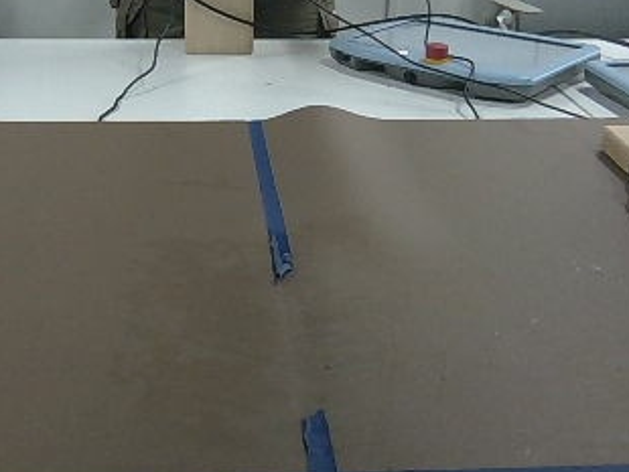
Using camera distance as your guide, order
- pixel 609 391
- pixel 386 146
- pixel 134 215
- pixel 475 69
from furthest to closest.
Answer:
pixel 475 69 → pixel 386 146 → pixel 134 215 → pixel 609 391

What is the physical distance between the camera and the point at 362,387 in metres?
0.396

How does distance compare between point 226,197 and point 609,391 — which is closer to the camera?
point 609,391

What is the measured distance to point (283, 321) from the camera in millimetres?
441

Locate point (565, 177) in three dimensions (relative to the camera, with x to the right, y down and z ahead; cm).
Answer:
(16.1, -3.8, 61.9)

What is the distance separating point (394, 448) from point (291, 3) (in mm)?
1346

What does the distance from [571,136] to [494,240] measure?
19.7 centimetres

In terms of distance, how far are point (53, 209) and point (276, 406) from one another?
226 mm

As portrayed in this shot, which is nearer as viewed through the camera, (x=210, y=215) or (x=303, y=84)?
(x=210, y=215)

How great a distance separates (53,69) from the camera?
1.178 meters

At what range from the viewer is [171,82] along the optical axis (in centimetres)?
114.9

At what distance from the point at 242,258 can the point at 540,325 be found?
15.2 cm

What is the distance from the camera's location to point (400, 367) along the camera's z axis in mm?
411

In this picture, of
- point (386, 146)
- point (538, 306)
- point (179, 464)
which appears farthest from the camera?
point (386, 146)

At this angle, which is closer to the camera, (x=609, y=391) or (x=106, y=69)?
(x=609, y=391)

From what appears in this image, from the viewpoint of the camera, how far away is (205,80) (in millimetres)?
1164

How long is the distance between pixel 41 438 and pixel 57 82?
2.783ft

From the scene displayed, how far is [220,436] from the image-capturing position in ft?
1.189

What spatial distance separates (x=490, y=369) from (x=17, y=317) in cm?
21.3

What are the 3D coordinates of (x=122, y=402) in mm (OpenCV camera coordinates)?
(-76, 66, 379)

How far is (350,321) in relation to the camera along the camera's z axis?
1.455ft

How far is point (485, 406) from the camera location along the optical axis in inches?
15.30

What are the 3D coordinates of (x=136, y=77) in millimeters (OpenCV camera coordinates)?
(-223, -198, 1162)
